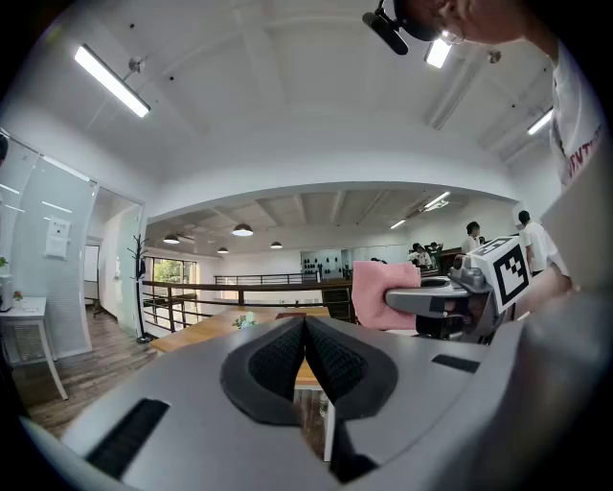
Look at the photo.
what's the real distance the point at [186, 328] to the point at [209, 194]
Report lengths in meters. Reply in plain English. The distance from the point at [186, 328] to the point at [209, 194] is 1.77 m.
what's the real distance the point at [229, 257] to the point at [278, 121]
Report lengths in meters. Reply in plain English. The distance from the point at [229, 257] to the point at [278, 121] is 6.48 m.
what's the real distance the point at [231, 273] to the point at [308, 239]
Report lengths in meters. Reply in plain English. The distance from the point at [231, 273] to the point at [308, 239] is 4.19 m.
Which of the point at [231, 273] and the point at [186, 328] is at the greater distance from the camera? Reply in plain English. Of the point at [231, 273] and the point at [186, 328], the camera is farther from the point at [231, 273].
